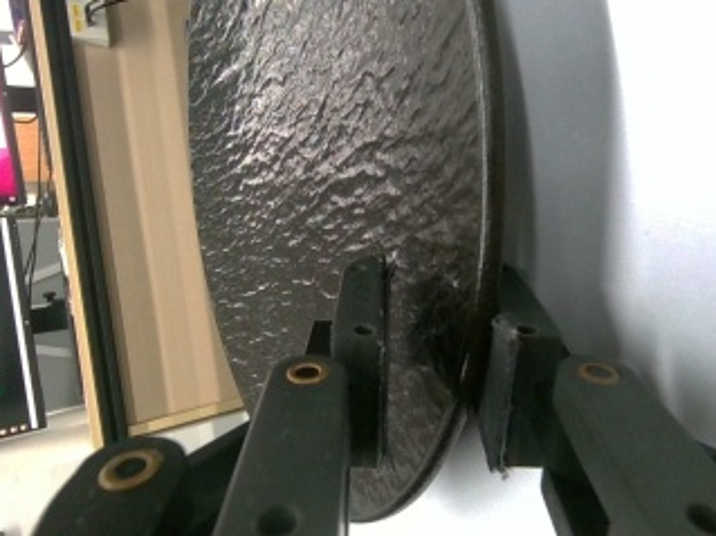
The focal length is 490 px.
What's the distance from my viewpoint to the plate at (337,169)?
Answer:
Around 0.134 meters.
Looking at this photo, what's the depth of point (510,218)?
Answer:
The camera is 0.089 meters from point (510,218).
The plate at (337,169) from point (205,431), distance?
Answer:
Approximately 1.207 meters.
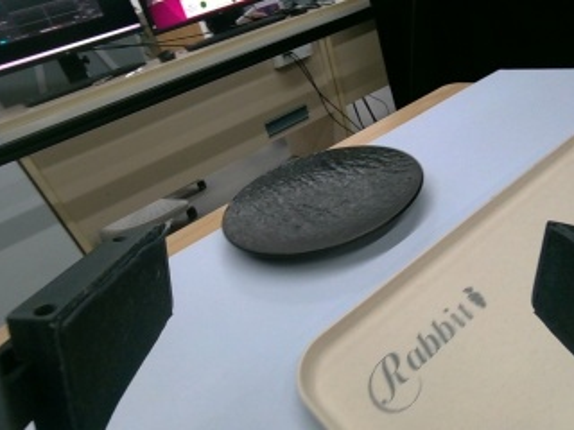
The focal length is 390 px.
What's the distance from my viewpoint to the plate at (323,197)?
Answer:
Around 0.414 meters.
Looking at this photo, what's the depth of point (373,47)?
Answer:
The camera is 1.690 meters from point (373,47).
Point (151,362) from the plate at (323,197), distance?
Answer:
Approximately 0.224 meters.
